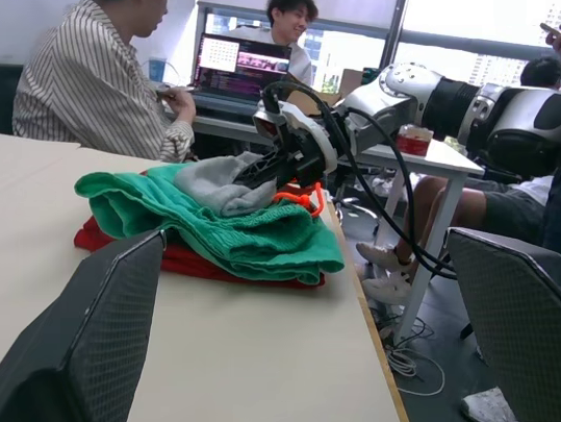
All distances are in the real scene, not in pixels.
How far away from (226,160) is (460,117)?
0.236 meters

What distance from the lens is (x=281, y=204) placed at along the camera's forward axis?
417 mm

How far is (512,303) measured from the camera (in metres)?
0.078

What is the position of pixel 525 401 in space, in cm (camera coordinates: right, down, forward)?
(4.3, 3.4, 7.4)

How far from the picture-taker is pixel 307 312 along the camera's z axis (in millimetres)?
335

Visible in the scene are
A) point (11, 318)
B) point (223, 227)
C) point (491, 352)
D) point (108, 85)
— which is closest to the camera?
point (491, 352)

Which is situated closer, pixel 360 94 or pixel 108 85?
pixel 360 94

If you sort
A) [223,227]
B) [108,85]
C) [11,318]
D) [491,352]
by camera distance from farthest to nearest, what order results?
[108,85]
[223,227]
[11,318]
[491,352]

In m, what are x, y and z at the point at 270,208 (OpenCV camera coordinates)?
(-0.011, -0.002, 0.401)

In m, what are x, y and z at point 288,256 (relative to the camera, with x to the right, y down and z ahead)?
(0.007, 0.040, 0.362)

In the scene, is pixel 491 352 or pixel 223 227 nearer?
pixel 491 352

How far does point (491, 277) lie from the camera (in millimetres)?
85

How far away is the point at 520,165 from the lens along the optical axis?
358mm

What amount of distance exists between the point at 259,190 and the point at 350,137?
0.109 m

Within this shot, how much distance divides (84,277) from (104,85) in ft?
2.867

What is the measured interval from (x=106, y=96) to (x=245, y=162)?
545 millimetres

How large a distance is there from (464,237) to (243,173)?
34.9cm

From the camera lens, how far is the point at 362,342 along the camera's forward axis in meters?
0.317

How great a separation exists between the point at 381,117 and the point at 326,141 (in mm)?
63

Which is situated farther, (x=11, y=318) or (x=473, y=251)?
(x=11, y=318)

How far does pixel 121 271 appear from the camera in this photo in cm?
7.2

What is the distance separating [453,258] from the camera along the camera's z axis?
0.102m

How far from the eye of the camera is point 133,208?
0.358 metres
